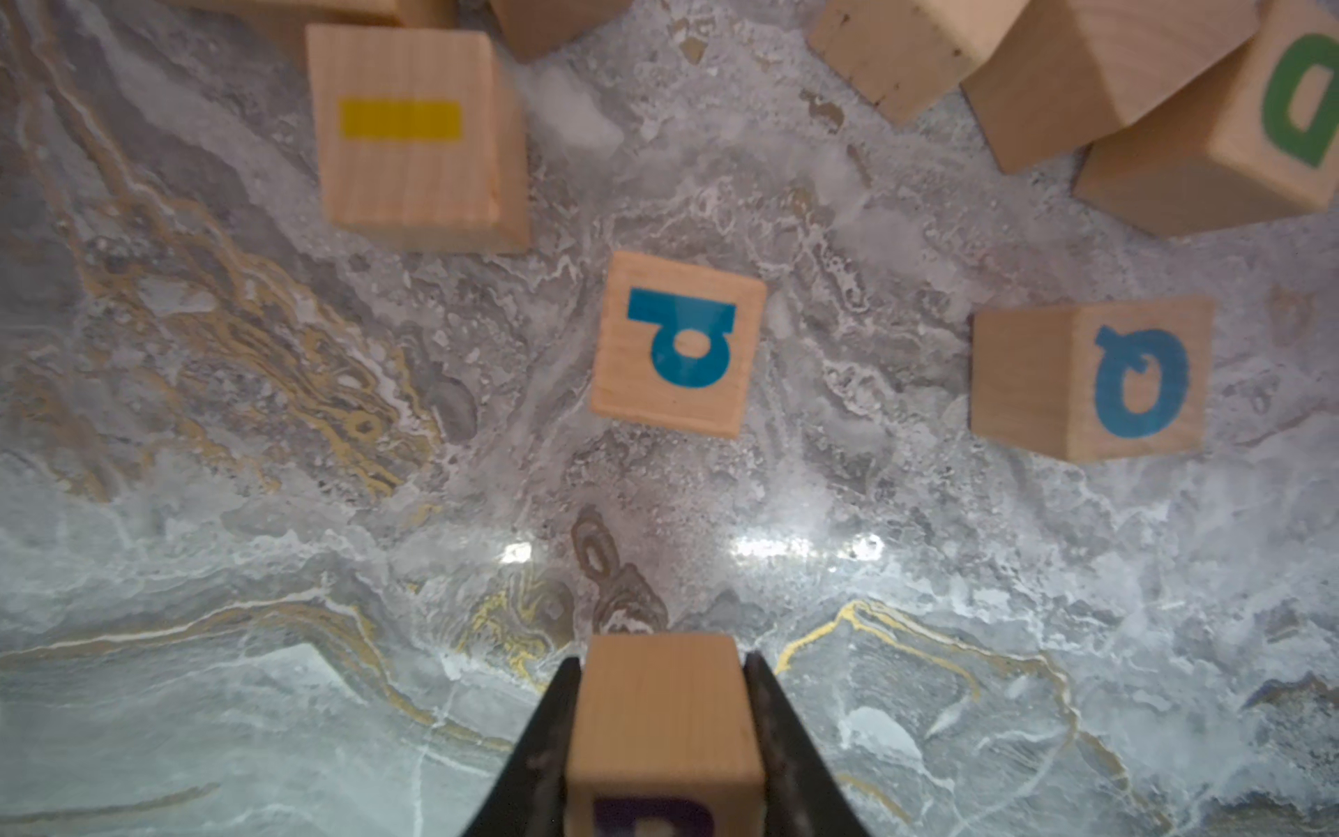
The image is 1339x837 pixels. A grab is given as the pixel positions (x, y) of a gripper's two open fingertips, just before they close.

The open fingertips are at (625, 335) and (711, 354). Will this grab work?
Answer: No

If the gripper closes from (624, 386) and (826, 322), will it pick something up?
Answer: No

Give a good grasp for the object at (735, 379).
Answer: [[554, 324], [777, 365]]

